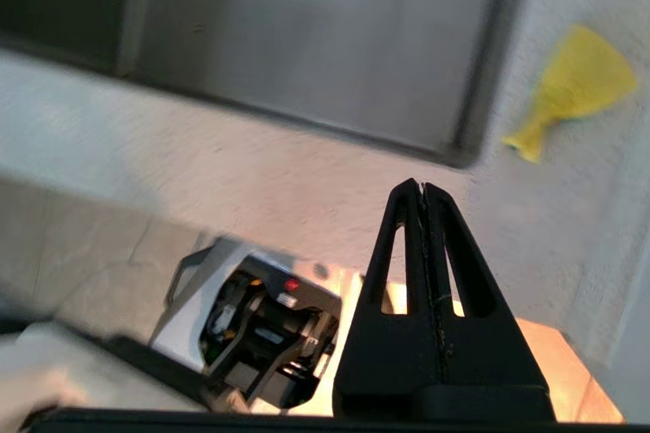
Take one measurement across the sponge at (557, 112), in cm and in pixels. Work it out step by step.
Physical span: about 10.3 cm
Edge pixels: (520, 157), (613, 46)
Span in pixels = sqrt((613 - 520)^2 + (157 - 46)^2) = 145 px
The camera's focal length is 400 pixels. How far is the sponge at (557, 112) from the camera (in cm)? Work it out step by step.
Depth = focal length * physical span / span in pixels = 400 * 10.3 / 145 = 28.4 cm
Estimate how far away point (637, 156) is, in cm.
28.5
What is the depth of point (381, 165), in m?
0.318
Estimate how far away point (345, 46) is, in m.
0.536
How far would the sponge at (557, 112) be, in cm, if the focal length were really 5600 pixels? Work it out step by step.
Depth = focal length * physical span / span in pixels = 5600 * 10.3 / 145 = 397.8 cm
